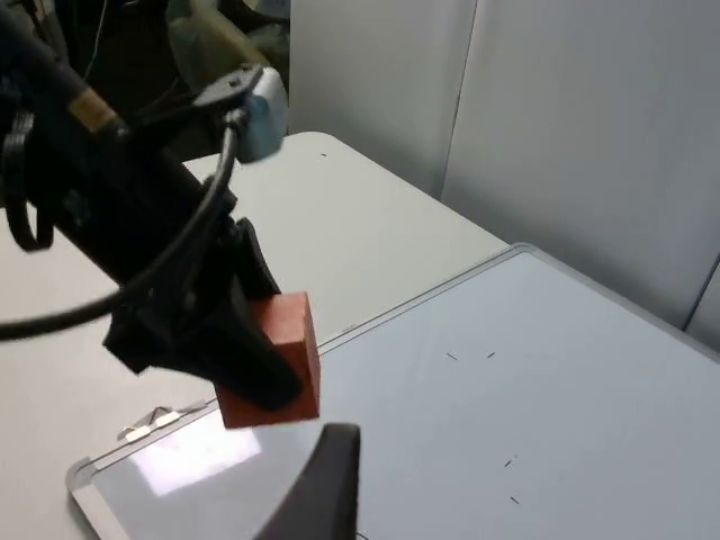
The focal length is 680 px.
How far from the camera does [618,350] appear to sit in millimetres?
730

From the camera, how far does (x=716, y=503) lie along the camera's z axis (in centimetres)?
58.1

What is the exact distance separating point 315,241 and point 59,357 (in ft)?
1.089

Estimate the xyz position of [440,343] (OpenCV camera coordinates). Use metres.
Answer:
(0.085, 0.056, 0.711)

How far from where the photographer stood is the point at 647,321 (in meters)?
0.777

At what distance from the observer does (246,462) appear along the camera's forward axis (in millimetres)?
568

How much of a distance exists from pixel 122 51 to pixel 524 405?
8.844 ft

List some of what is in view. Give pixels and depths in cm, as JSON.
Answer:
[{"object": "orange cube", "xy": [282, 348], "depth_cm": 33.3}, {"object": "table", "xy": [338, 226], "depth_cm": 89.0}, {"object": "whiteboard", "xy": [540, 394], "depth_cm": 66.5}]

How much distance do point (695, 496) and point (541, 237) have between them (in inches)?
16.32

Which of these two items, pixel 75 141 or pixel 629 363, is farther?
pixel 629 363

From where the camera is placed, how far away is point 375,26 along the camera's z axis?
1026 mm

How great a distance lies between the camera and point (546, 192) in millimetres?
885

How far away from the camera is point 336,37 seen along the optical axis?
1103 millimetres

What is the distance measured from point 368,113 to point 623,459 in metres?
0.699

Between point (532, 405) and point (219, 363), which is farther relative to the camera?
point (532, 405)

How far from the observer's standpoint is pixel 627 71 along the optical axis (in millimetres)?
741

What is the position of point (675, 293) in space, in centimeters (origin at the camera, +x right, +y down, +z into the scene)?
(36.0, 0.4, 78.7)

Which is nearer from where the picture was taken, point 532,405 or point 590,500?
point 590,500
